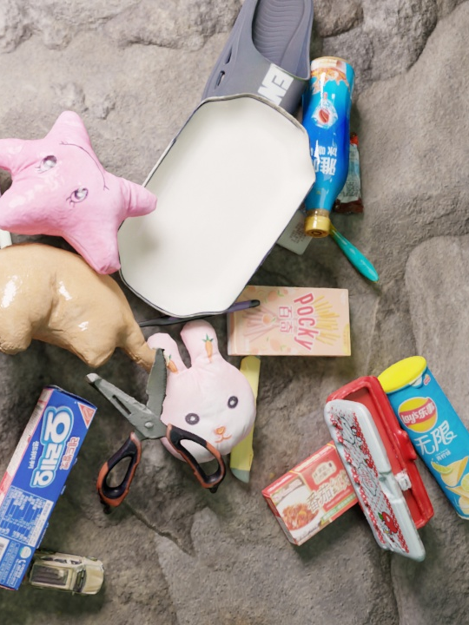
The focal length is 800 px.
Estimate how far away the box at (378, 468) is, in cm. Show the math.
Edge pixels: (346, 384), (424, 560)
Physical size across the view: about 22.7 cm
Size in pixels = sqrt((424 - 346)^2 + (560 - 384)^2) = 193 px
Depth = focal length * physical size / size in pixels = 800 * 22.7 / 193 = 94.1 cm
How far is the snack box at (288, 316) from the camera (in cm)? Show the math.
Edge pixels: (227, 320), (349, 321)
Physical size across the view: about 14.9 cm
Size in pixels = sqrt((349 - 227)^2 + (321 - 320)^2) = 122 px
Depth = focal length * physical size / size in pixels = 800 * 14.9 / 122 = 97.7 cm
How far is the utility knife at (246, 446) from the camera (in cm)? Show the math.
Edge pixels: (252, 355), (239, 480)
Physical size across the view: about 15.0 cm
Size in pixels = sqrt((252 - 239)^2 + (480 - 355)^2) = 126 px
Depth = focal length * physical size / size in pixels = 800 * 15.0 / 126 = 95.2 cm
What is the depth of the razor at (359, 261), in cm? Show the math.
Edge pixels: (304, 222), (379, 277)
Physical size across the view: about 11.7 cm
Size in pixels = sqrt((379 - 304)^2 + (277 - 222)^2) = 93 px
Depth = focal length * physical size / size in pixels = 800 * 11.7 / 93 = 100.6 cm
